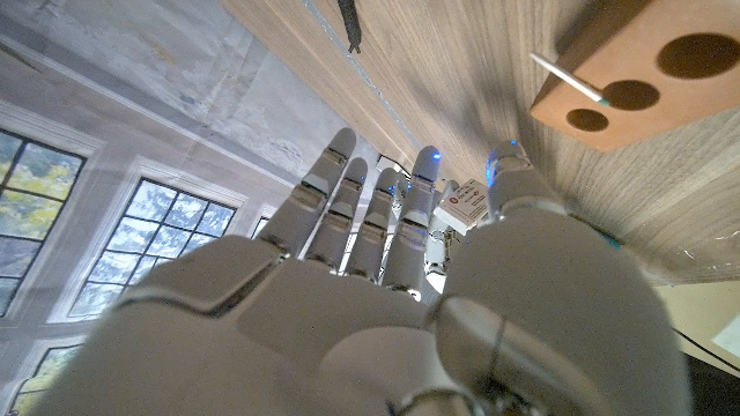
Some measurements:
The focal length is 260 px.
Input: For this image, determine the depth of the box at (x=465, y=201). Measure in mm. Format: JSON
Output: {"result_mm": 238}
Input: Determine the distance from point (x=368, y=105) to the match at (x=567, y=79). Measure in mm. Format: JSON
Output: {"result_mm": 392}
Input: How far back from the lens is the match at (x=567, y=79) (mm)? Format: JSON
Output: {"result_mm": 126}
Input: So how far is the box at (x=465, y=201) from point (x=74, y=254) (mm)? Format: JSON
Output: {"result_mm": 597}
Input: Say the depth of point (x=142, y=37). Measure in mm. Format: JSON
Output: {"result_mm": 375}
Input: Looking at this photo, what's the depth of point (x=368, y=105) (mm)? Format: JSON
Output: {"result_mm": 481}
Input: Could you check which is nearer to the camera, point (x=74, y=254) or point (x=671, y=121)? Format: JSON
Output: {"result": "point (x=671, y=121)"}
